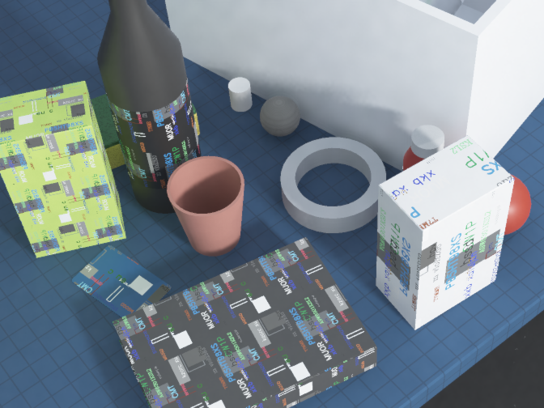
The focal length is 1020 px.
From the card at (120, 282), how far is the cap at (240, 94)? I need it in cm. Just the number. 24.9
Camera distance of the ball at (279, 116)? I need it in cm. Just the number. 105.5
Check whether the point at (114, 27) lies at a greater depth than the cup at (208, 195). No.
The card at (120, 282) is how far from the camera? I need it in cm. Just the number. 98.3
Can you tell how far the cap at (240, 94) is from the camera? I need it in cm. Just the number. 109.2
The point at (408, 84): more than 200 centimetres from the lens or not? No.
